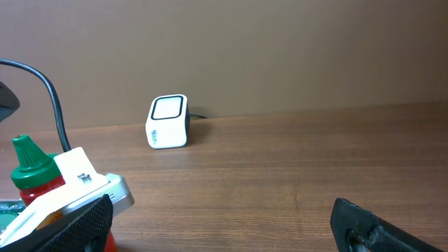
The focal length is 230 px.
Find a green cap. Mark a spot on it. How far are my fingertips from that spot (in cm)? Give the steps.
Where the fingertips would meet: at (221, 208), depth ≈ 9.5 cm
Green cap: at (36, 171), depth ≈ 20.0 cm
Forward = object depth − fingertip depth = 20.0 − 9.5 = 10.5 cm
Right of the fingertips ≈ -16.5 cm
Down from the fingertips ≈ 0.7 cm
Straight-line distance = √(forward² + right² + down²) = √(10.5² + (-16.5)² + 0.7²) = 19.6 cm
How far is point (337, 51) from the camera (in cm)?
53.8
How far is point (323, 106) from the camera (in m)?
0.600
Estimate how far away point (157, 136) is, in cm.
50.5
